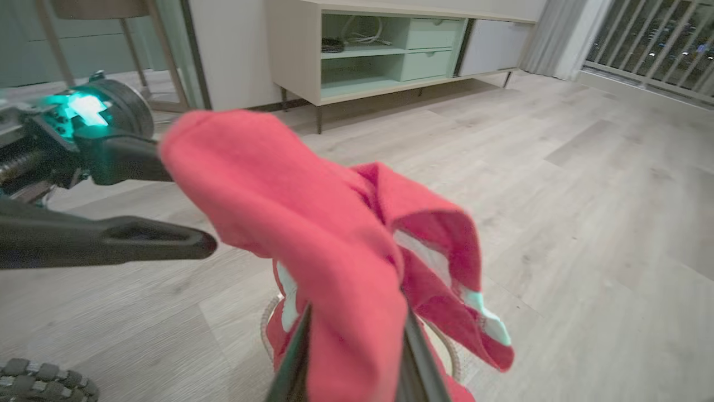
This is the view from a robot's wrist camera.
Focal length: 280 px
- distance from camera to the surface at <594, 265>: 34 inches
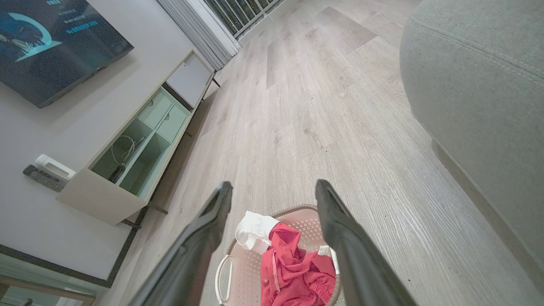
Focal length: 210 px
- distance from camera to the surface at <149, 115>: 62 inches
